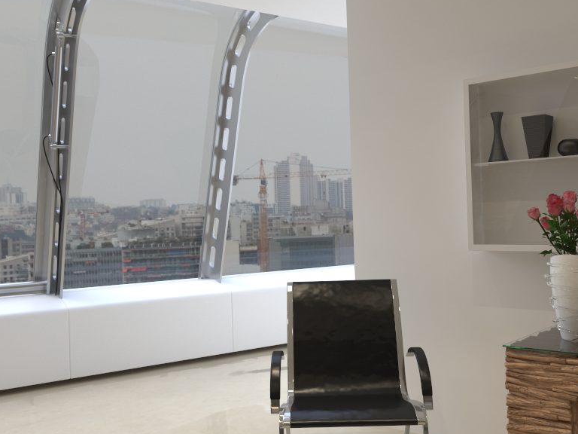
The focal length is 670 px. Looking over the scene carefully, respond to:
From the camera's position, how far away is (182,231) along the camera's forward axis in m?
6.54

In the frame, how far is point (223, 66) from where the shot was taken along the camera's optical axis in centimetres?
627

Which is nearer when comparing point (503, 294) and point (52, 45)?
point (503, 294)

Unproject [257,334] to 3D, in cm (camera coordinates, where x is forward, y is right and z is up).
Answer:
(656, -31, -115)

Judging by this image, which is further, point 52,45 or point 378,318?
point 52,45

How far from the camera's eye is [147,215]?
6.28 metres

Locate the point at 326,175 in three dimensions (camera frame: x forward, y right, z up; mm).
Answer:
(7362, 412, 453)

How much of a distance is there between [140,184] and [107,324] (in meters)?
1.30

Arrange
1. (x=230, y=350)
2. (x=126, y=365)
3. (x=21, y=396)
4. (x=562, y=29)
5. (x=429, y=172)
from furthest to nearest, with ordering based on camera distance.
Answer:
(x=230, y=350) → (x=126, y=365) → (x=21, y=396) → (x=429, y=172) → (x=562, y=29)

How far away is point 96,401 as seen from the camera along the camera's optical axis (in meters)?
4.98

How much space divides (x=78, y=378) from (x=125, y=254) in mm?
1183

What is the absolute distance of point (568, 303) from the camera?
9.32 ft

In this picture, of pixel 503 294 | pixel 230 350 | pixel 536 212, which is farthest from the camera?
pixel 230 350

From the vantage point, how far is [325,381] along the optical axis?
11.6 feet

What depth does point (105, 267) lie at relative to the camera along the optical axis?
20.3 feet

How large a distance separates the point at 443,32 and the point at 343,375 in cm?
202

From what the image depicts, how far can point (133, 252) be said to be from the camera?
20.7ft

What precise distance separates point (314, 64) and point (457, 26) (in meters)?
3.16

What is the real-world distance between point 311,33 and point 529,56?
130 inches

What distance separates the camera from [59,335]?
5.48 metres

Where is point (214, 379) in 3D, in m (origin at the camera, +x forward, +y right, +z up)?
(5.56, -0.62, -1.35)

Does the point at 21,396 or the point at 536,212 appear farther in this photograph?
the point at 21,396

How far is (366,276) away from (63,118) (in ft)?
9.62
